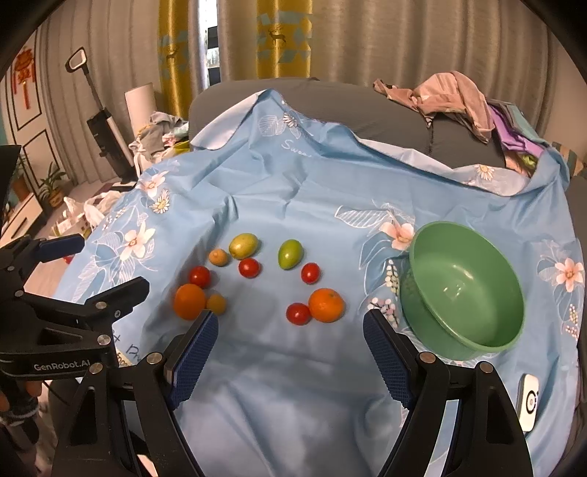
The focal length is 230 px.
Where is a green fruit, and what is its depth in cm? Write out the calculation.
Position in the image: (291, 254)
Opposite edges: (291, 239), (291, 269)
Size in the image = 269 - 239 = 30 px
Actual size ~ 4.2 cm
Depth = focal length * actual size / size in the image = 230 * 4.2 / 30 = 32.2 cm
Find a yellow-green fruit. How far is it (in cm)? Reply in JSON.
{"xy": [243, 246], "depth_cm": 32.0}
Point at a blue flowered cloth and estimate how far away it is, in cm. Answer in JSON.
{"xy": [294, 385], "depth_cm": 19.0}
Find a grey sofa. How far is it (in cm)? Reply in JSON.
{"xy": [349, 106], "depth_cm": 51.7}
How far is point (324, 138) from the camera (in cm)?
52.9
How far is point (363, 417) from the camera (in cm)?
17.2
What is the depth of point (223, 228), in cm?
37.3
